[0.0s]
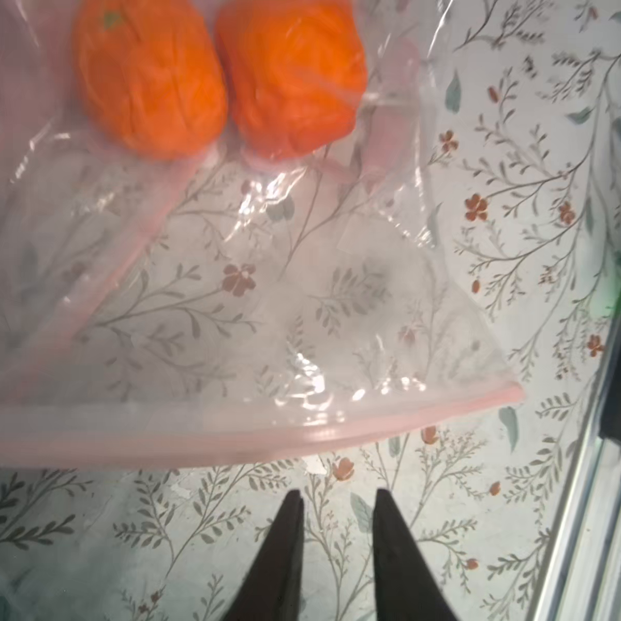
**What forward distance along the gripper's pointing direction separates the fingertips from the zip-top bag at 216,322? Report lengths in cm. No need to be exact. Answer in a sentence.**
That'd be 10 cm.

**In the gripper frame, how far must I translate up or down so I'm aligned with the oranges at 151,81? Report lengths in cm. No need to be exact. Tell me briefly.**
Target offset 10 cm up.

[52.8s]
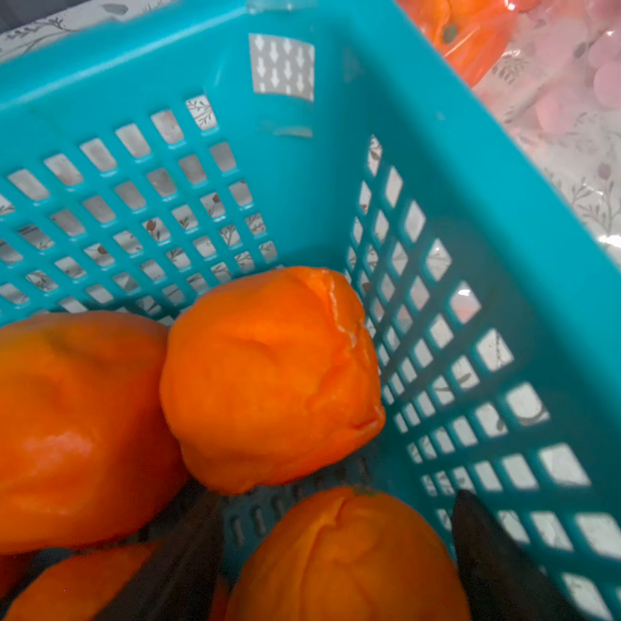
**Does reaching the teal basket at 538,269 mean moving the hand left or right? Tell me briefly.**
Going by the photo, right.

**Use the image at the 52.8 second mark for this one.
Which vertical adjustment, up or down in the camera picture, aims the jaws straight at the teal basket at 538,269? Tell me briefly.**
Up.

